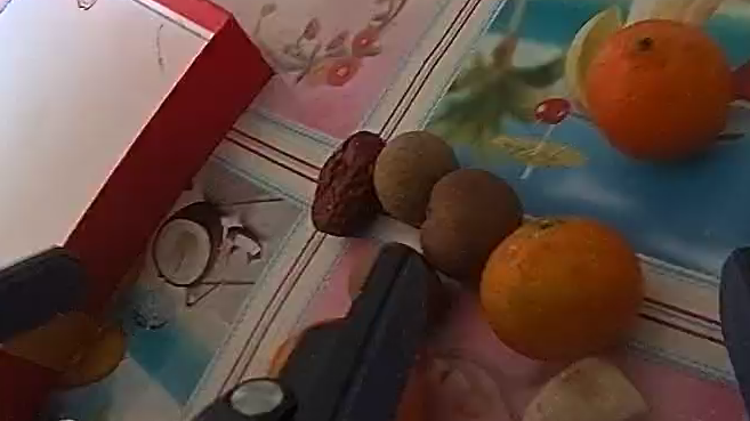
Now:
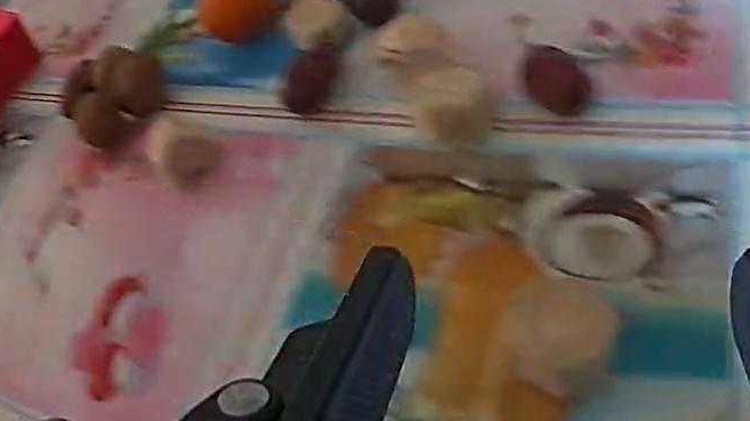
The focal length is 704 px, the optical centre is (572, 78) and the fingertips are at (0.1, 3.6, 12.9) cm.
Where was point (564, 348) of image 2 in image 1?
out of view
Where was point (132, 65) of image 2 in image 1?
[458, 188]
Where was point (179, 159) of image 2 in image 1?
out of view
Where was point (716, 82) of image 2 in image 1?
out of view
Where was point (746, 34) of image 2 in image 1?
out of view
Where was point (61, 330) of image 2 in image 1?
out of view
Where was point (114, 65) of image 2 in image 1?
[425, 181]
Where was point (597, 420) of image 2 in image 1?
out of view
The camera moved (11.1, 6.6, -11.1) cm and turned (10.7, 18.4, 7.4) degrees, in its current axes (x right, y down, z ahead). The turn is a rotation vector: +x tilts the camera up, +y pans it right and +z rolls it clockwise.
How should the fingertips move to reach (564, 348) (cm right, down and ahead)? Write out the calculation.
Match in image 1: out of view, so can't triangulate
Depth by eye ≈ 15.9 cm
Right of the camera ≈ -0.2 cm
Down from the camera ≈ 6.4 cm
Offset = (right, down, depth) - fingertips = (-0.2, 6.4, 15.9) - (0.1, 3.6, 12.9) = (-0.3, 2.8, 3.0) cm
Between the fingers? no
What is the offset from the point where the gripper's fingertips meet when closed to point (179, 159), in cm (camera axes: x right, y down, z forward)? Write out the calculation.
Match in image 1: out of view, so can't triangulate
Depth by eye ≈ 21.3 cm
Right of the camera ≈ -13.4 cm
Down from the camera ≈ 2.8 cm
Offset = (right, down, depth) - fingertips = (-13.4, 2.8, 21.3) - (0.1, 3.6, 12.9) = (-13.5, -0.8, 8.4) cm
Between the fingers? no
